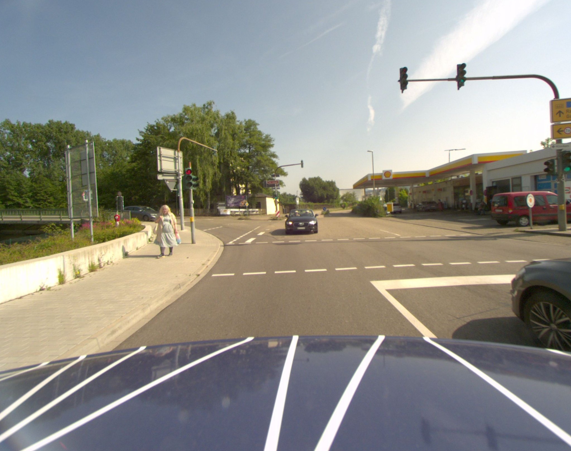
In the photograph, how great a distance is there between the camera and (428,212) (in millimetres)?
28157

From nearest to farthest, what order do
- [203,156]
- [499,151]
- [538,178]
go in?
[538,178]
[499,151]
[203,156]

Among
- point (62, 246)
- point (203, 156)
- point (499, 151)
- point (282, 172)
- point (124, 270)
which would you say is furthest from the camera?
point (282, 172)

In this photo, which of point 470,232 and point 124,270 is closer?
point 124,270

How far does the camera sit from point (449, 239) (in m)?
10.2

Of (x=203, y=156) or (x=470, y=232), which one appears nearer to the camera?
(x=470, y=232)

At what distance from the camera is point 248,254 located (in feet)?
29.6

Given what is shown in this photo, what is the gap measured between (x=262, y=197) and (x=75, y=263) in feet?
135

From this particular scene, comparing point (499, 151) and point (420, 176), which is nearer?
point (499, 151)

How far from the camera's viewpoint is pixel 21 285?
467 cm

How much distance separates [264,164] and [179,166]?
73.3ft

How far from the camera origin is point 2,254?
6.33 metres

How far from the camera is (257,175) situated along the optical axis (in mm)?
35855

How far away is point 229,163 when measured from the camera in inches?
1663

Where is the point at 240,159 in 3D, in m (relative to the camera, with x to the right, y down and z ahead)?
(-6.64, -9.66, 37.03)

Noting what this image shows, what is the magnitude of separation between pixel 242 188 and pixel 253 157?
8.29 meters

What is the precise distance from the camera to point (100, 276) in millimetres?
6436

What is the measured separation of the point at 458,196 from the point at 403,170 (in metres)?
8.11

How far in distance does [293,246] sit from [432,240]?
5760 mm

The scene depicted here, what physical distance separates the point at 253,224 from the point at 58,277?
18.0 meters

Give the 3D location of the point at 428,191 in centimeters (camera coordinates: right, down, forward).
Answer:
(2353, -552, 4059)

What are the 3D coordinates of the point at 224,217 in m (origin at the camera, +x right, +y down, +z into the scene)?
(-8.34, -1.22, 35.22)

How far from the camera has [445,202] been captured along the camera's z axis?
33.1 m
